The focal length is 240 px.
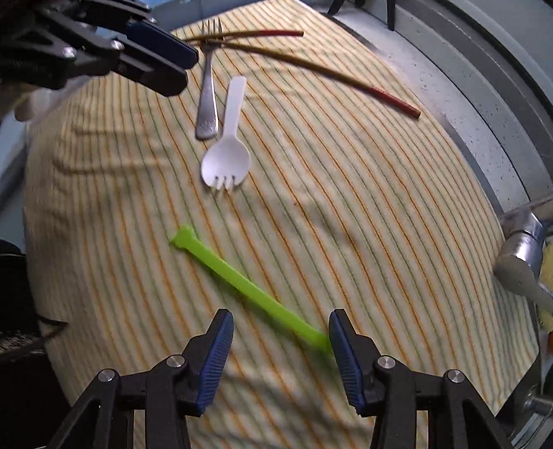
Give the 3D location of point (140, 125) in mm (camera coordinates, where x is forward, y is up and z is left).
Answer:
(173, 87, 114)

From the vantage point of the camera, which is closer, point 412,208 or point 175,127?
point 412,208

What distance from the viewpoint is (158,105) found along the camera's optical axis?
0.178 m

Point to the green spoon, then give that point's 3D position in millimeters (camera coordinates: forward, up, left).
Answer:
(240, 282), at (133, -32, 20)

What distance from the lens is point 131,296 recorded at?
0.130 m

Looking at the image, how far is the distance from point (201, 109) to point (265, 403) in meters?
0.212

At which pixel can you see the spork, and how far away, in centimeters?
(226, 152), 16.0 centimeters

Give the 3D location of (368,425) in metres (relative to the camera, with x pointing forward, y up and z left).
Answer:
(0.106, -0.124, -0.058)

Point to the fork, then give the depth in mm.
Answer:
(208, 96), 179 mm

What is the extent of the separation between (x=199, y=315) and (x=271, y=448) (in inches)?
3.82

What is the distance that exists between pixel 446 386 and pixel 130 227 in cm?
18.9

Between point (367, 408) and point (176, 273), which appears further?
point (176, 273)

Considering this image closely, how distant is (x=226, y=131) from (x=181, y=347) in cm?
14.6

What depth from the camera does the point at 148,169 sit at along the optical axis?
6.27 inches

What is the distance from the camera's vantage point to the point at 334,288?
0.134 metres

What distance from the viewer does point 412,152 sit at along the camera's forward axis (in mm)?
162

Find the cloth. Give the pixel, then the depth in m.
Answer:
(358, 215), 0.146 m

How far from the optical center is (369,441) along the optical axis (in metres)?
0.102

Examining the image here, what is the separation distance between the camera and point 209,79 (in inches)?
7.27

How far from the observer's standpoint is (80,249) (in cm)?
13.9

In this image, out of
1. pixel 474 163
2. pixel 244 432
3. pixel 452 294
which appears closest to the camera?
pixel 244 432
